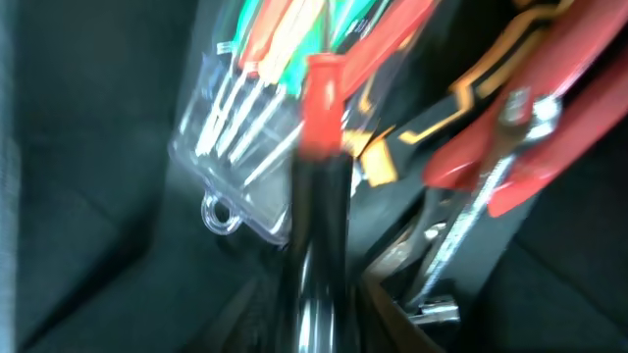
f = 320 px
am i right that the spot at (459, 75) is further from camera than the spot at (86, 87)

yes

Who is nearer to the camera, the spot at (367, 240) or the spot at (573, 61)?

the spot at (573, 61)

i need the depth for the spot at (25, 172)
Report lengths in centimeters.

8.9 cm

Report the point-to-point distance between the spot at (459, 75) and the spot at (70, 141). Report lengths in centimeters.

14.4 cm

